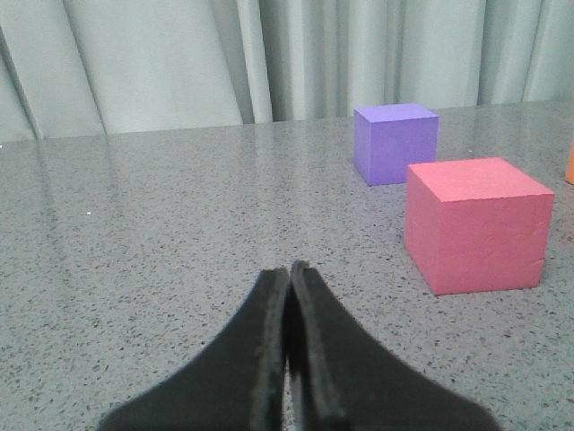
How far is the spot at pixel (52, 264) from me, looking through this camera? (Unit: centimeters) Answer: Approximately 30.9 cm.
How far is the spot at pixel (542, 188) from me, looking through this camera? (Unit: centimeters) Answer: Approximately 23.5 cm.
How far is the spot at pixel (350, 248) from me, looking through this camera? (Unit: centimeters) Answer: Approximately 30.4 cm.
How far is the spot at pixel (89, 128) from me, looking through this camera? (Unit: centimeters) Answer: Approximately 62.7 cm.
How far is the spot at pixel (297, 236) from me, looking through this camera? (Unit: centimeters) Answer: Approximately 32.3 cm.
How far is the spot at pixel (65, 208) from me, looking through this camera? (Unit: centimeters) Answer: Approximately 39.9 cm.
depth from camera for the spot at pixel (394, 158)
(Unit: centimeters) Answer: Approximately 39.3 cm.
What is the direct line distance between the spot at pixel (297, 236) and the spot at pixel (542, 188)? (Unit: centimeters) Answer: It comes to 15.9 cm.
